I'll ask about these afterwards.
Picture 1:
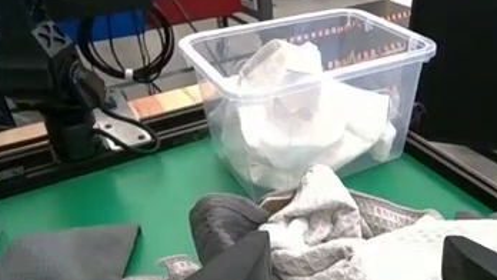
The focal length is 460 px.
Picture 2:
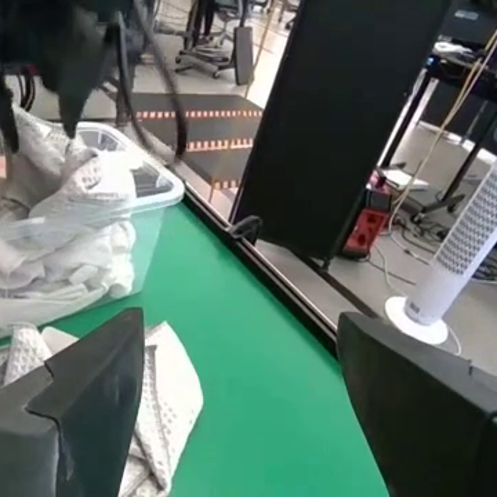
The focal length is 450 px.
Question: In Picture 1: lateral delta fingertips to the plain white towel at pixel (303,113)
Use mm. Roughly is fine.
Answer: Left by 25 millimeters.

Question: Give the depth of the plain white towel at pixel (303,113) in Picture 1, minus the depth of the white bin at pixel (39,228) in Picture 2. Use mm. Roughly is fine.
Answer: 99 millimeters.

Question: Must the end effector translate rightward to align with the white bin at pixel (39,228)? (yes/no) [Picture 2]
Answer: No.

